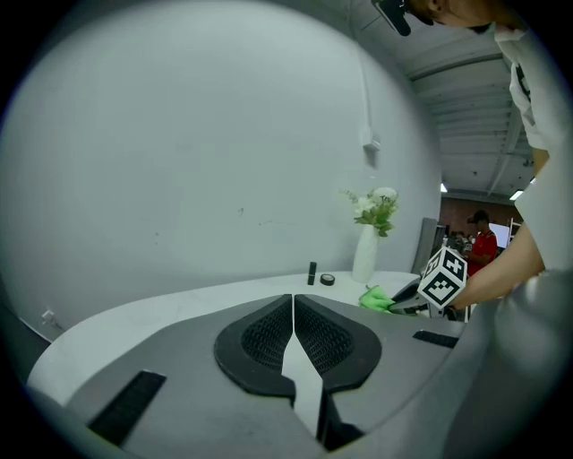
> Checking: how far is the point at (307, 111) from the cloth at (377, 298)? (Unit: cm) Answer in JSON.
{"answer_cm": 62.5}
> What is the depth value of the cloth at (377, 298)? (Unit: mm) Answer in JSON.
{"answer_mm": 298}
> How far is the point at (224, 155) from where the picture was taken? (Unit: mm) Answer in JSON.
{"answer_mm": 324}
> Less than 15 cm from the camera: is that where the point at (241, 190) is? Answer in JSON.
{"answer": false}
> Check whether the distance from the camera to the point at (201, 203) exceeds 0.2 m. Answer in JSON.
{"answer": true}
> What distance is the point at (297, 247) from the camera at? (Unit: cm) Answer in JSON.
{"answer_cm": 46.7}
